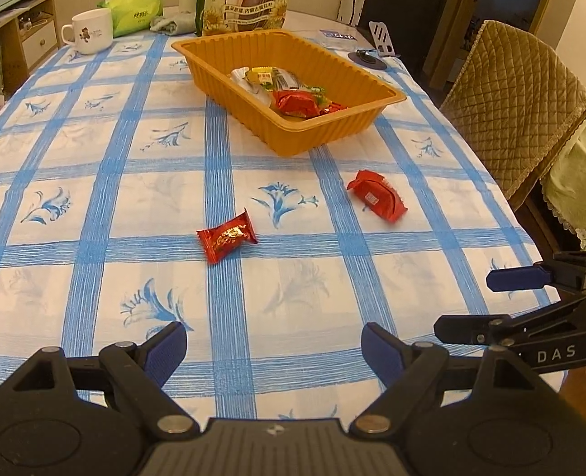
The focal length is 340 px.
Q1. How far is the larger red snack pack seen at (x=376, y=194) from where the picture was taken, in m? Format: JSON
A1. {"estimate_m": 0.34}

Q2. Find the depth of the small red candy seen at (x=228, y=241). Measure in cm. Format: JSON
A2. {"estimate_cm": 28}

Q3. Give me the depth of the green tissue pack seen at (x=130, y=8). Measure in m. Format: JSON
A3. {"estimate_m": 0.56}

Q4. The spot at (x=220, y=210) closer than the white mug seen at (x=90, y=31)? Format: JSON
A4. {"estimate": true}

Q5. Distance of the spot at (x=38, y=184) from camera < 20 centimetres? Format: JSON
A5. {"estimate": false}

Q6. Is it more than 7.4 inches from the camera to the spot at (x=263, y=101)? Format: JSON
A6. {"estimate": true}

